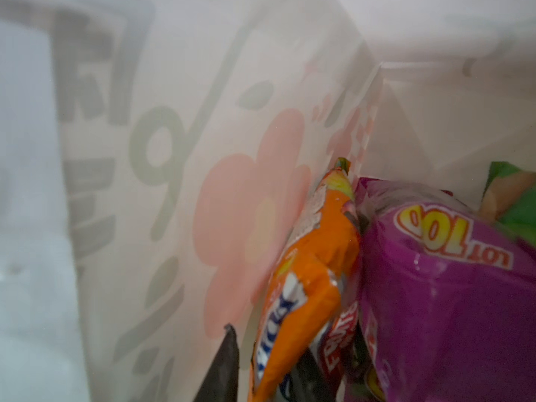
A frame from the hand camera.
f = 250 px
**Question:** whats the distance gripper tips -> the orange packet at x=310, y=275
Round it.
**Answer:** 0.04m in a straight line.

